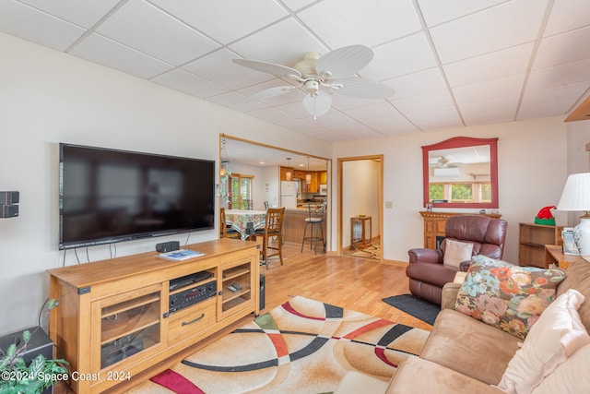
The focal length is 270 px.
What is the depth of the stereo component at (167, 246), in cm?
239.8
